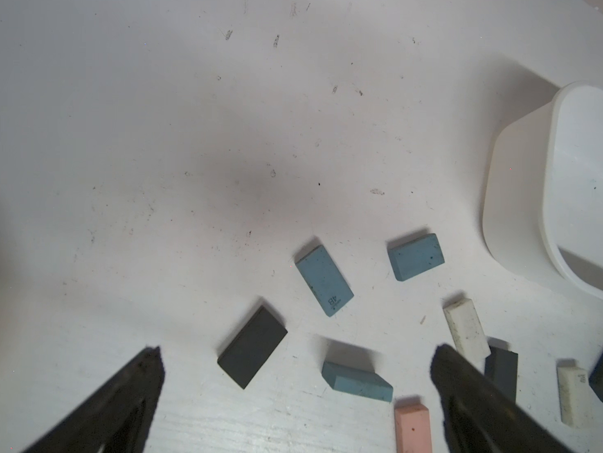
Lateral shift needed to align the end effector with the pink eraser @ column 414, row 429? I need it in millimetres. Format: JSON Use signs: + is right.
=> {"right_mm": 90}
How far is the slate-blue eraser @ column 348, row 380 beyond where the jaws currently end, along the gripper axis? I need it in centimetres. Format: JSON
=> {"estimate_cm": 5.5}
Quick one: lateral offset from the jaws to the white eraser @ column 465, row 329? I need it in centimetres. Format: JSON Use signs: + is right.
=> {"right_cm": 14.2}
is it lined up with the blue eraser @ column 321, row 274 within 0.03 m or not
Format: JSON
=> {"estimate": false}
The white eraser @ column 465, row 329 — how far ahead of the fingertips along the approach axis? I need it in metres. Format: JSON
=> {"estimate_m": 0.096}
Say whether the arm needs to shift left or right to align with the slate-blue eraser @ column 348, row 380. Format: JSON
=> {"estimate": "right"}
